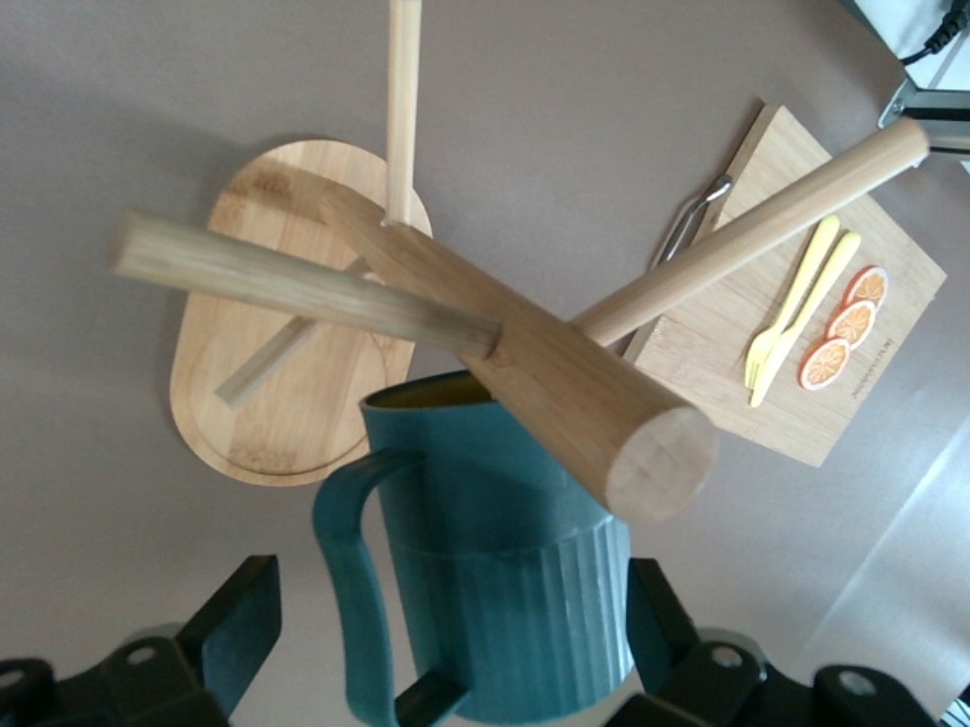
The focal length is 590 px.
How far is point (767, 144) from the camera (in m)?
0.434
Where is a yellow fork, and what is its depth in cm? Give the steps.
Location: (816, 250)
Edge pixels: (744, 379), (835, 215)
Apparent span = sqrt((835 - 744)**2 + (379 - 215)**2) = 188 px
Real span ~ 15.5 cm
Distance from the camera = focal length * real span / apparent span = 590 * 15.5 / 188 = 48.6 cm
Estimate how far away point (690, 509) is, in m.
0.600
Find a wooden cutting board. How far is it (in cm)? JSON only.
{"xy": [691, 349], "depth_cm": 48.6}
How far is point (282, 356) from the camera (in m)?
0.222
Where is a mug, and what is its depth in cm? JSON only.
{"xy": [510, 559], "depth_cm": 15.2}
